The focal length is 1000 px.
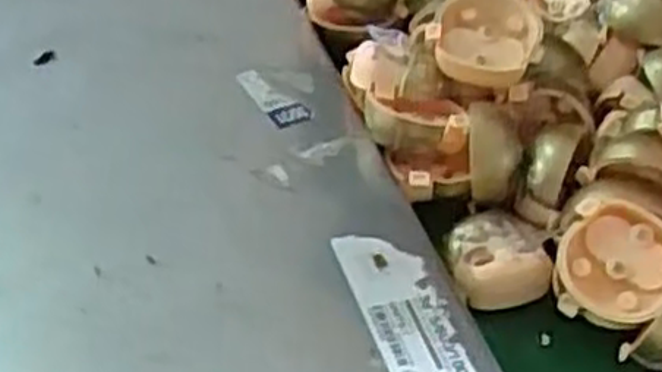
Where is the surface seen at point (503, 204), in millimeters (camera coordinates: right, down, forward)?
(77, 8, 451)

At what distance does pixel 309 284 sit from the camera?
0.401m

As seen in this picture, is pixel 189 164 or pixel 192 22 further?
pixel 192 22

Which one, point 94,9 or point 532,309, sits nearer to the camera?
point 532,309

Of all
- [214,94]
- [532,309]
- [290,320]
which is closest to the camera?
[290,320]

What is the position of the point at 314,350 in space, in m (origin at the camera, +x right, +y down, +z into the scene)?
(-0.006, 0.062, 0.375)

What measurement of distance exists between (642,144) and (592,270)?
2.29 inches

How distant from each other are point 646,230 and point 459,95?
0.106m

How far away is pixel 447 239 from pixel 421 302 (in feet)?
0.172

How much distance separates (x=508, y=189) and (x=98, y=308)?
7.39 inches

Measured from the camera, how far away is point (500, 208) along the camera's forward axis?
0.451 meters

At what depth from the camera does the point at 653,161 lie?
16.75 inches

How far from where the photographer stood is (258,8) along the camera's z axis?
524 mm

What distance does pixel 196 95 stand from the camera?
1.556ft

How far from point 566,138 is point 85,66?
0.229 m

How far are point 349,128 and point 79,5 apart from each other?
154 mm

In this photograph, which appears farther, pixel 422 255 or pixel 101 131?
pixel 101 131

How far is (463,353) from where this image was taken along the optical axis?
1.240ft

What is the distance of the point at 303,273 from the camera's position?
405 millimetres

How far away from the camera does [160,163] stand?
1.430 feet

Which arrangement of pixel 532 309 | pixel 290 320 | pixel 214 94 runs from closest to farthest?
1. pixel 290 320
2. pixel 532 309
3. pixel 214 94

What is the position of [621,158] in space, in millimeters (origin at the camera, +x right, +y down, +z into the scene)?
(122, -11, 424)

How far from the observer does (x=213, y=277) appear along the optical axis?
396mm
